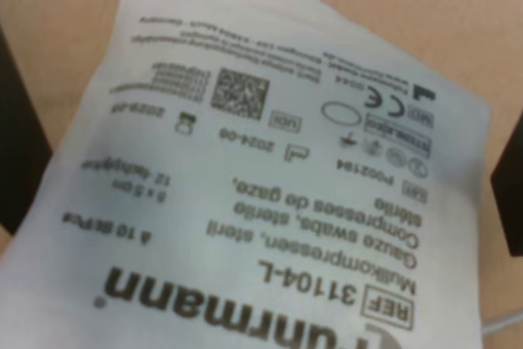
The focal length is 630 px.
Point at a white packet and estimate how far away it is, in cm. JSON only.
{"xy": [231, 293], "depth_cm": 8.1}
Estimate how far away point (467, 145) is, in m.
0.110
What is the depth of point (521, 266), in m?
0.134
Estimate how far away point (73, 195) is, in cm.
9.1
